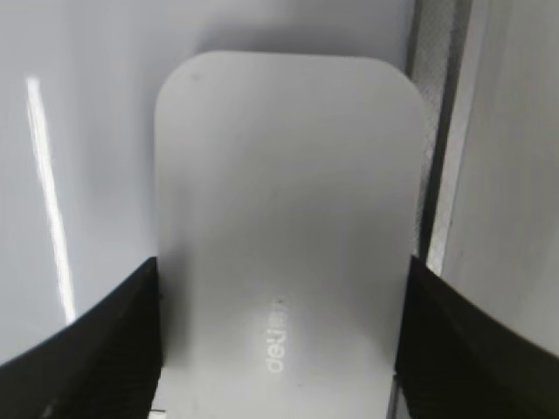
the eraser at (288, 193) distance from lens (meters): 0.098
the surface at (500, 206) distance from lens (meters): 0.142
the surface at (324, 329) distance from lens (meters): 0.106
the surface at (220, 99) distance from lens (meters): 0.095
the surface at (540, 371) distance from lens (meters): 0.067
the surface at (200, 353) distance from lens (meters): 0.107
